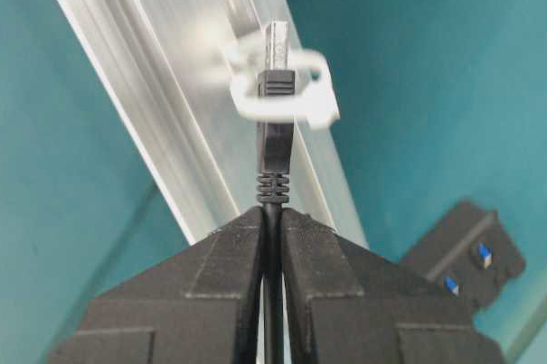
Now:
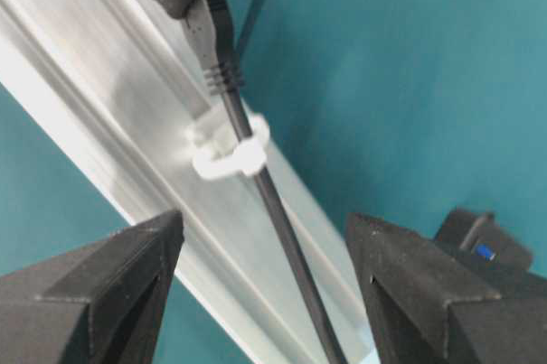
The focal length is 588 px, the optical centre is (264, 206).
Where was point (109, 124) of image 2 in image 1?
[136, 12]
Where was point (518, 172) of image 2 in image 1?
[534, 174]
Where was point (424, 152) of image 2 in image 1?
[452, 130]
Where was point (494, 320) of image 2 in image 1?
on the gripper
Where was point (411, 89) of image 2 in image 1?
[462, 60]
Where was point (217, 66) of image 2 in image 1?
moved
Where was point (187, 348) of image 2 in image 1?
hidden
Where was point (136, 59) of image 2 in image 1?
out of view
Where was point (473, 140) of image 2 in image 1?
[503, 130]
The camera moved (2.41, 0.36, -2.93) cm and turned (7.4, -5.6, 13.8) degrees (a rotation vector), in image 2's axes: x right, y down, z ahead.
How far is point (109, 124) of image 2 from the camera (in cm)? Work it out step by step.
Match in image 1: (136, 12)
Lens distortion: small
Without the rotation = (136, 12) rotated by (-7.4, 5.6, -13.8) degrees = (166, 123)
Disparity in x = 166 - 109 = 57 px
Pixels from centre = 166 - 264 = -98 px
Depth = (focal length × move right - pixels from centre × move ahead) / disparity = (588 × 2.41 - (-98) × (-2.93)) / 57 = (1417.08 - 287.14) / 57 = 1129.94 / 57 = 19.8 cm
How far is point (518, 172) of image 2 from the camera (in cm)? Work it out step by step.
Match in image 1: (534, 174)
Lens distortion: small
Without the rotation = (534, 174) rotated by (-7.4, 5.6, -13.8) degrees = (598, 176)
Disparity in x = 598 - 518 = 80 px
Pixels from centre = 598 - 264 = 334 px
Depth = (focal length × move right - pixels from centre × move ahead) / disparity = (588 × 2.41 - 334 × (-2.93)) / 80 = (1417.08 - (-978.62)) / 80 = 2395.7 / 80 = 29.9 cm
